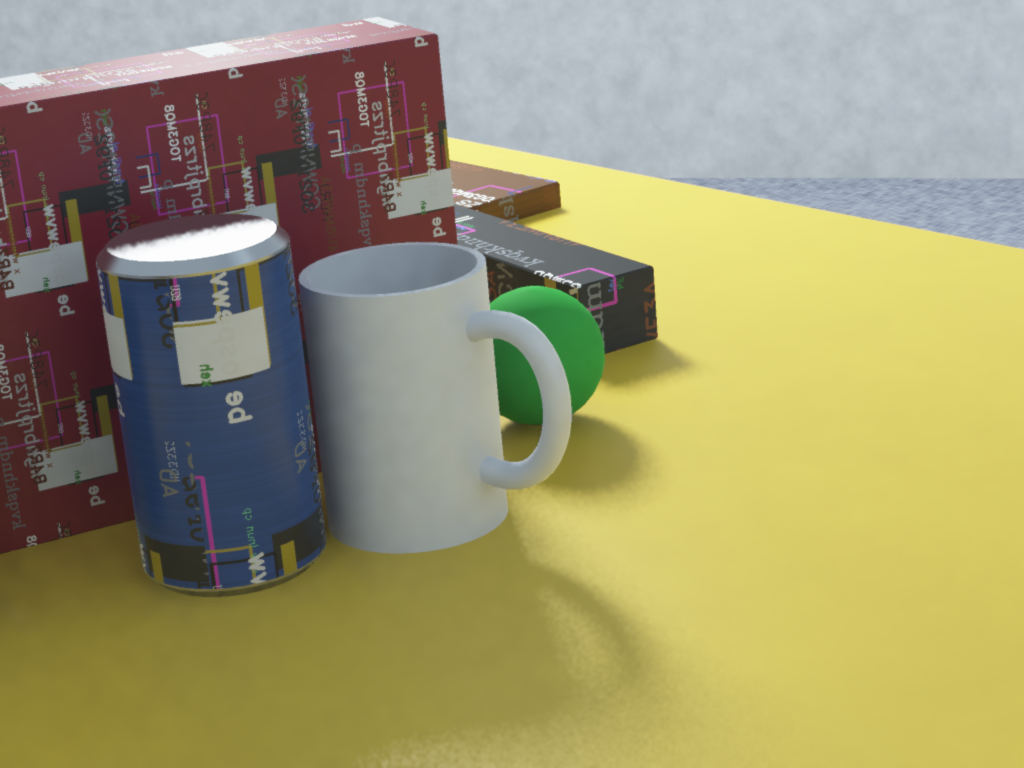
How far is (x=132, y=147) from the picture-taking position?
0.757m

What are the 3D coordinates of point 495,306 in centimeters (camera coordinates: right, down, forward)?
(-0.7, -3.1, 84.1)

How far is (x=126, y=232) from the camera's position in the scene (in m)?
0.723

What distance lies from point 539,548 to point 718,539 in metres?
0.063

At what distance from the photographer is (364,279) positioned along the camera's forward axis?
30.55 inches

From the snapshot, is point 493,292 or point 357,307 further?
point 493,292

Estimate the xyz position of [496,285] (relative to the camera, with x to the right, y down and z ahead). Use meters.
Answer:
(-0.007, -0.046, 0.976)

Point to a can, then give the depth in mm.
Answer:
[213, 402], 696 mm

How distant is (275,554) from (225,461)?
0.131ft

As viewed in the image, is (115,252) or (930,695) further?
(115,252)

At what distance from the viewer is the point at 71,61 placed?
4788mm

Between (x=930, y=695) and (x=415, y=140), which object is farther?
(x=415, y=140)

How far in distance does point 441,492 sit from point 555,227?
0.427 metres

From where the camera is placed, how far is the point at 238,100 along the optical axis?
77.1 cm

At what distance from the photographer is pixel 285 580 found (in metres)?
0.729

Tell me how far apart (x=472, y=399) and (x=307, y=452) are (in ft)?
0.201

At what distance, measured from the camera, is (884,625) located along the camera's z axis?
0.663 metres

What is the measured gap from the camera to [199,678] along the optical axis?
0.667 meters
